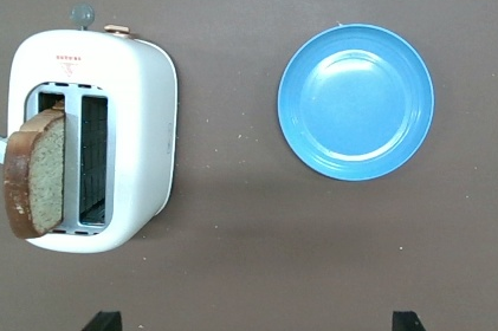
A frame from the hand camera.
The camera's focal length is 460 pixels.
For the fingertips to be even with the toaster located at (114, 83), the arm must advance 0.28 metres.
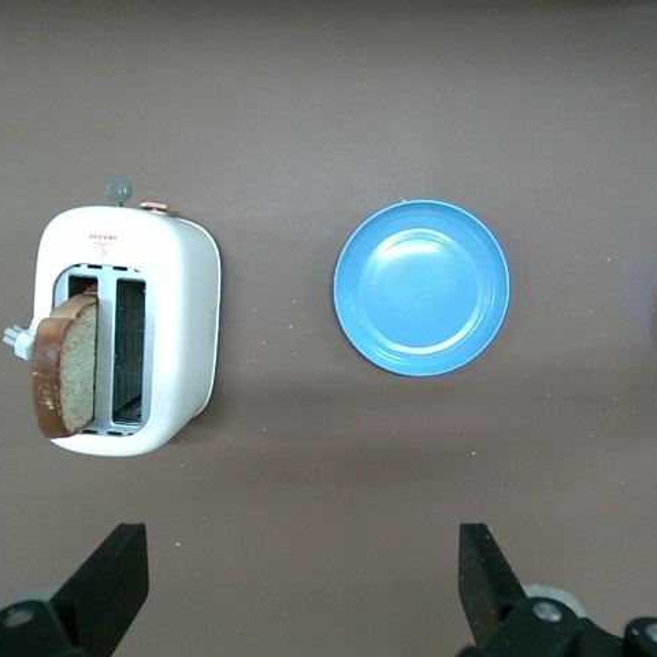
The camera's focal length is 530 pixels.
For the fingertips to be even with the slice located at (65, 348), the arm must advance 0.24 metres.
